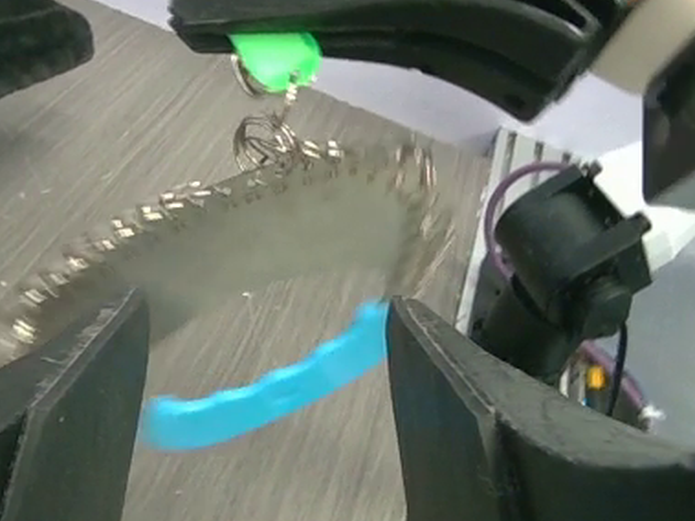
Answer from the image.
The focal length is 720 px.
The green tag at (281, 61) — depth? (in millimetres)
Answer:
The green tag at (281, 61) sits about 218 millimetres away.
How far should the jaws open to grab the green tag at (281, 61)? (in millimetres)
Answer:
It measures about 24 millimetres.
